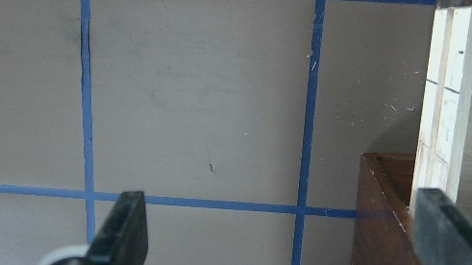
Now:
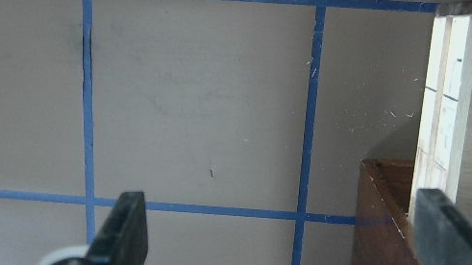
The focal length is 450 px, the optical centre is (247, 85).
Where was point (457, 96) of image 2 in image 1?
[458, 88]
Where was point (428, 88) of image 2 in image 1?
[429, 81]
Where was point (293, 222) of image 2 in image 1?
[294, 216]
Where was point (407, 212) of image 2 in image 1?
[408, 206]
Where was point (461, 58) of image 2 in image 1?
[463, 50]
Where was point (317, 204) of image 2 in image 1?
[318, 198]
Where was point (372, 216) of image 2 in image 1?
[373, 210]
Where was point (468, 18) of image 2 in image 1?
[470, 10]
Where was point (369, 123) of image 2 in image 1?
[370, 116]
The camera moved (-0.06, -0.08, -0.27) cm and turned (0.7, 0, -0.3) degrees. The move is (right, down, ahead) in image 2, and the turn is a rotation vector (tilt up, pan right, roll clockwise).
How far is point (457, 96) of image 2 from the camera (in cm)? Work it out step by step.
In image 1: (458, 88)
Lens distortion: small
With the camera's turn undone = (458, 88) rotated by (-0.7, 0, 0.3) degrees = (458, 95)
Disparity in x = 458 - 457 = 1 px, too small to triangulate
Depth by eye ≈ 29.4 cm
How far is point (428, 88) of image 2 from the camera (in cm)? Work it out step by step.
In image 1: (429, 81)
Lens distortion: small
With the camera's turn undone = (429, 81) rotated by (-0.7, 0, 0.3) degrees = (429, 87)
Disparity in x = 429 - 428 = 1 px, too small to triangulate
Depth by eye ≈ 34.8 cm
